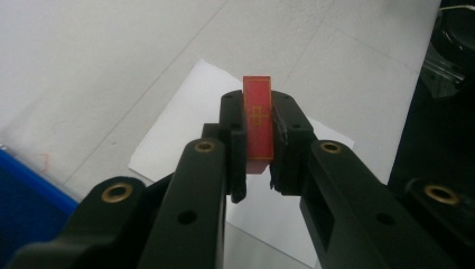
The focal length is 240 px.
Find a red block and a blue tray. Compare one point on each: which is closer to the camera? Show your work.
Red block: at (258, 120), depth: about 10.4 cm
Blue tray: at (25, 194), depth: about 14.3 cm
Compare the depths: 10.4 < 14.3
Closer: red block
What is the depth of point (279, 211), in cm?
16.8
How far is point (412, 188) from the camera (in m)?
0.065
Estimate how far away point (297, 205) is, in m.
0.171
